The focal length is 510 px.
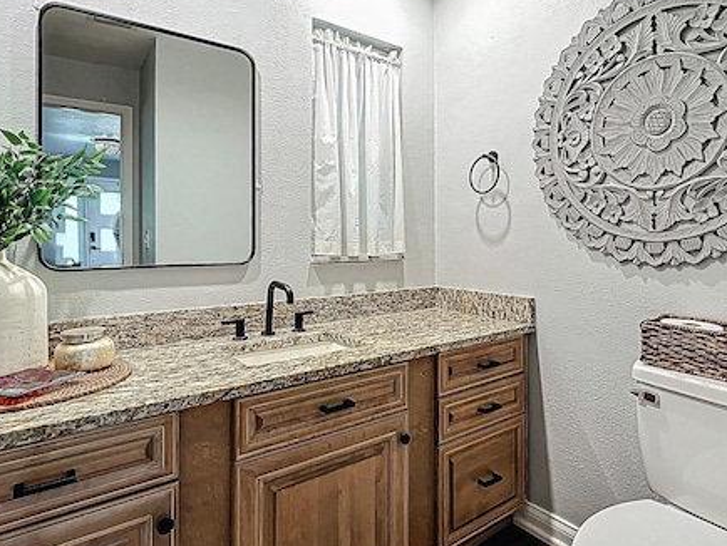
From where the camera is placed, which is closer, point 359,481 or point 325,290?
point 359,481

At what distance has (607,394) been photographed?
1.81 m

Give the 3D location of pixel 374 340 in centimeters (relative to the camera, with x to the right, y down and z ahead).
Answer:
(4, 23, 181)

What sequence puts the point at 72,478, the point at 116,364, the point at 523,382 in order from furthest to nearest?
the point at 523,382 > the point at 116,364 > the point at 72,478

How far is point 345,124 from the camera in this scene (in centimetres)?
218

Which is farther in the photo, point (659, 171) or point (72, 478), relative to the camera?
point (659, 171)

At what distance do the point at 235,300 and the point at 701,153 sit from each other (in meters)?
1.68

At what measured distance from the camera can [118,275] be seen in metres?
1.77

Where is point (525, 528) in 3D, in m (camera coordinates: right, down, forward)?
(0.67, 1.05, 2.12)

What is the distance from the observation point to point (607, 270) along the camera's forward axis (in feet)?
5.87

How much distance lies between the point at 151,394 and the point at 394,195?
141cm

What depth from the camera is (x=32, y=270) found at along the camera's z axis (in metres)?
1.63

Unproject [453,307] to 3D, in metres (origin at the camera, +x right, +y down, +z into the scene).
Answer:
(0.43, 0.16, 2.42)

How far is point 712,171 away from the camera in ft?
4.78

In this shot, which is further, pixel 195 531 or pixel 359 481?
pixel 359 481

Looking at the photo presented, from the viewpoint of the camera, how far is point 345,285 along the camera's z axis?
2259mm

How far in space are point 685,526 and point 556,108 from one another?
1429 mm

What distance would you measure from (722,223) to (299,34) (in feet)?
5.55

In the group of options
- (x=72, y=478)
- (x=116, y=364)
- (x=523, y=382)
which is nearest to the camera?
(x=72, y=478)

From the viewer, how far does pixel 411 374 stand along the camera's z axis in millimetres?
1685

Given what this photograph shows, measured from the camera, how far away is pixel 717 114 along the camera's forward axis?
1.42 meters

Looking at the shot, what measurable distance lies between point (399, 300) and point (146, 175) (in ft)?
3.87

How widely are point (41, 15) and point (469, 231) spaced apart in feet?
5.72
